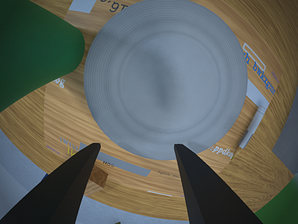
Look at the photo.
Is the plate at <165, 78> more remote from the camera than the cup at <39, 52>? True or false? true
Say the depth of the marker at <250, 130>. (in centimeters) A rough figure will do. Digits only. 14
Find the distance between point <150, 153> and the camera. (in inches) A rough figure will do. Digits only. 6
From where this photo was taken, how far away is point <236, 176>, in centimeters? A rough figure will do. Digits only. 19
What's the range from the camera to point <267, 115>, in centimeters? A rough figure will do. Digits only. 14
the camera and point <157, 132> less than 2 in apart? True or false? false
